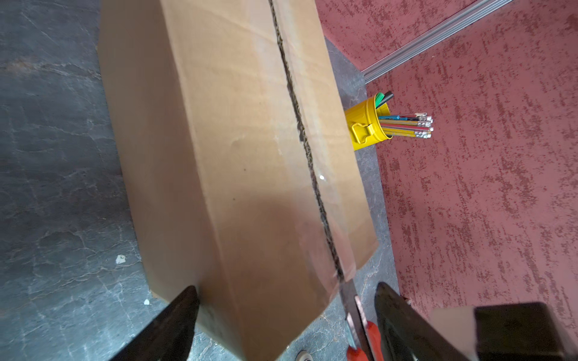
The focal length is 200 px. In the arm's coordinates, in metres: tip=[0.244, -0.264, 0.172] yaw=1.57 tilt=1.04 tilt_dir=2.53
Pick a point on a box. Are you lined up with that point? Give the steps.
Box: pixel (251, 218)
Going straight down, the gripper lands at: (285, 296)
Offset right in the image: about -0.022 m
Offset up in the image: about 0.032 m
Image right, in the arm's axes = (cos(yaw), sin(yaw)) = (cos(1.57), sin(1.57)) = (0.001, 1.000)
Image up, in the arm's axes = (-sin(yaw), cos(yaw)) = (-1.000, 0.001)
Move = offset right * image right + offset up * image up = -0.022 * (0.001, 1.000) + 0.032 * (-1.000, 0.001) = (-0.032, -0.022) m
Goal = tip + move = (0.244, -0.264) + (-0.032, -0.022) = (0.212, -0.286) m
Length of the move = sqrt((-0.032)^2 + (-0.022)^2) = 0.039 m
Lined up (within 0.02 m)? 0.039 >= 0.02, so no
